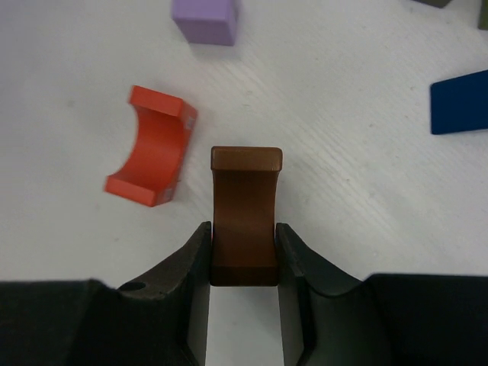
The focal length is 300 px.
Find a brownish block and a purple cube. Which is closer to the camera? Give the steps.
Brownish block: pixel (246, 171), depth ≈ 13.0 cm
Purple cube: pixel (207, 22), depth ≈ 15.5 cm
Comparison: 13.0 < 15.5
Closer: brownish block
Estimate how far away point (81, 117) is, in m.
0.191
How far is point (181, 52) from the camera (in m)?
0.183
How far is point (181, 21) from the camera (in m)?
0.158
